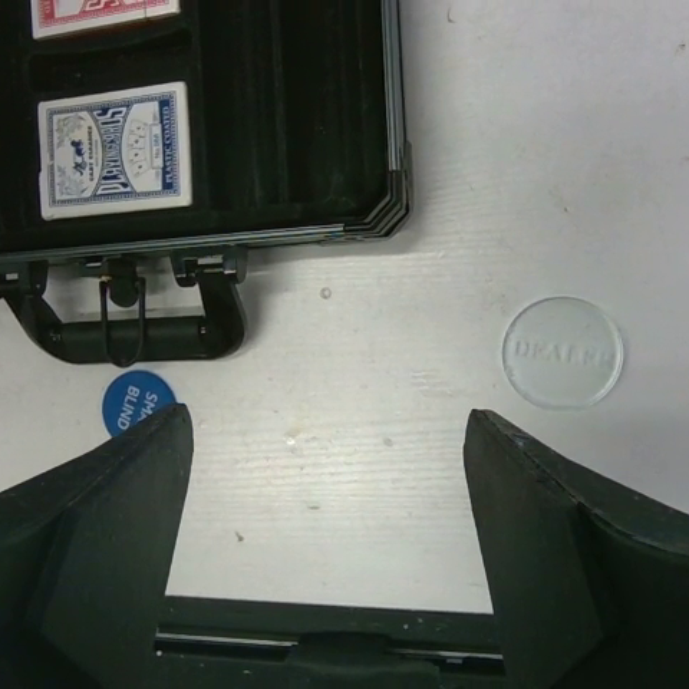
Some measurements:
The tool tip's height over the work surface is 18.7 cm.
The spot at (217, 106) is 2.2 cm above the work surface.
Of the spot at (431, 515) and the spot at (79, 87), the spot at (79, 87) is higher.
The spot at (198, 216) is 3.7 cm above the work surface.
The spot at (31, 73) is 2.4 cm above the work surface.
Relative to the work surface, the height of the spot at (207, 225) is 4.1 cm.
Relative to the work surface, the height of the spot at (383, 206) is 4.9 cm.
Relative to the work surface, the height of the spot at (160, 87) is 2.6 cm.
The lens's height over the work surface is 33.0 cm.
